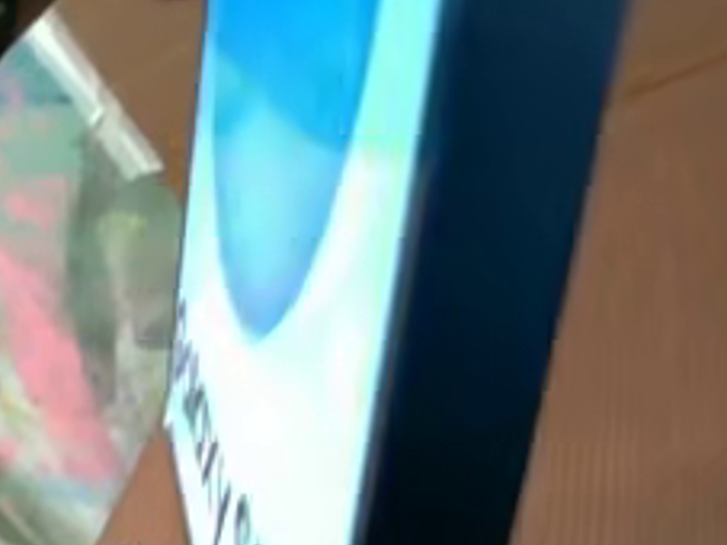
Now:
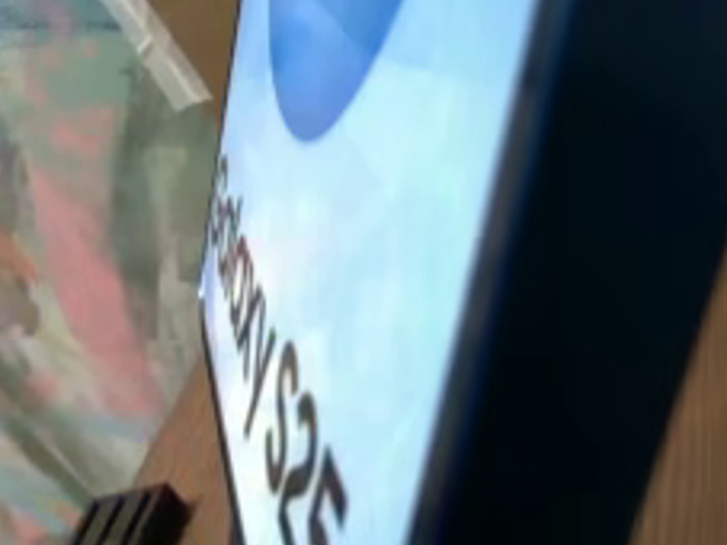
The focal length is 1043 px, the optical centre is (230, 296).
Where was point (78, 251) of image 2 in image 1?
[34, 318]
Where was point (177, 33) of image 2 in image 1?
[128, 105]
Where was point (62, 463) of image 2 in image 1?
[21, 530]
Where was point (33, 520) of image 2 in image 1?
out of view
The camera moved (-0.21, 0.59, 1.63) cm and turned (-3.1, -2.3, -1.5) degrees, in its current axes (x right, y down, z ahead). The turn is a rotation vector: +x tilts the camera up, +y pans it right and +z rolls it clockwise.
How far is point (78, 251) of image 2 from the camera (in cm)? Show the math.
In image 1: (34, 318)
Lens distortion: small
With the camera's turn undone = (34, 318) rotated by (3.1, 2.3, 1.5) degrees = (77, 257)
Disparity in y = 257 - 251 = 6 px, too small to triangulate
Depth ≈ 101.4 cm
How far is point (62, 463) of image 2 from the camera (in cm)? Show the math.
In image 1: (21, 530)
Lens distortion: small
With the camera's turn undone = (21, 530) rotated by (3.1, 2.3, 1.5) degrees = (61, 465)
Disparity in y = 465 - 463 = 2 px, too small to triangulate
Depth ≈ 122.6 cm
